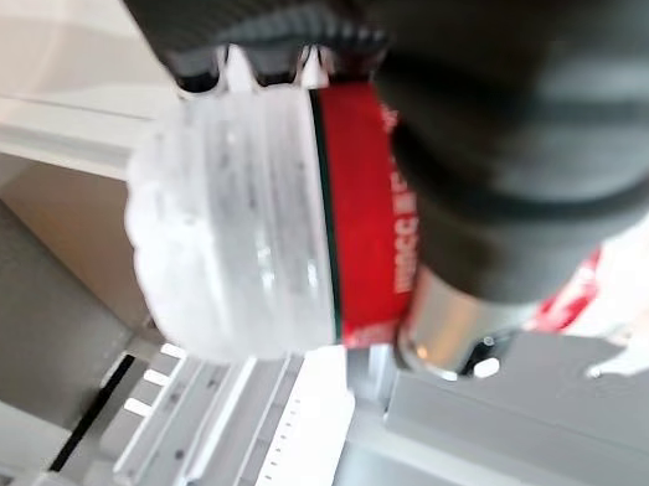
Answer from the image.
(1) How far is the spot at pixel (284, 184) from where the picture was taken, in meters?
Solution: 0.084 meters or so.
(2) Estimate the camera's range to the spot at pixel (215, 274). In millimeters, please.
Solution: Somewhere near 84 millimeters.
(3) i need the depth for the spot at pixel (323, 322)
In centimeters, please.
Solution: About 9.4 centimeters from the camera.
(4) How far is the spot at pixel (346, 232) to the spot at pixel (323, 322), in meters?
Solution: It comes to 0.024 meters.
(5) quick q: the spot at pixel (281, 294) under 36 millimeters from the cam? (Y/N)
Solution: N.
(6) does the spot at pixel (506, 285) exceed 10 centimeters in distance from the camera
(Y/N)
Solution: N.
